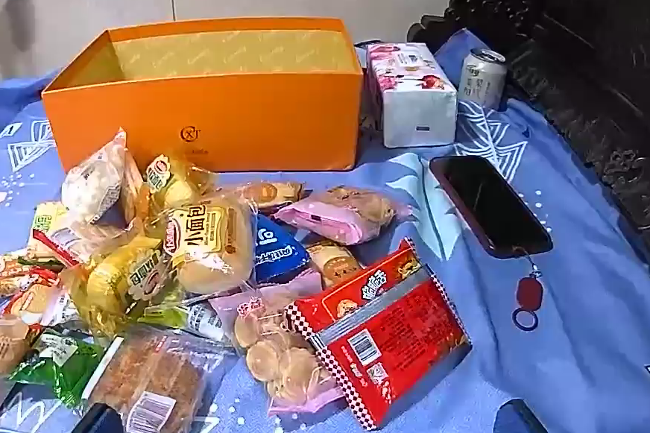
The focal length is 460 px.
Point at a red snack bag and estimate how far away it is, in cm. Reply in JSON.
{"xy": [381, 328], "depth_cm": 29.7}
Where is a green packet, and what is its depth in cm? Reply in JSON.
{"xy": [62, 361], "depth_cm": 28.3}
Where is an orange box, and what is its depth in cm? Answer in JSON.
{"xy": [232, 92], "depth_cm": 41.6}
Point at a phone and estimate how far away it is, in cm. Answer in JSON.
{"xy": [484, 197], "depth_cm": 46.2}
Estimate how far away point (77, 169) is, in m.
0.376
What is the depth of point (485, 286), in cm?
38.7
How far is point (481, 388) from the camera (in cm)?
30.5
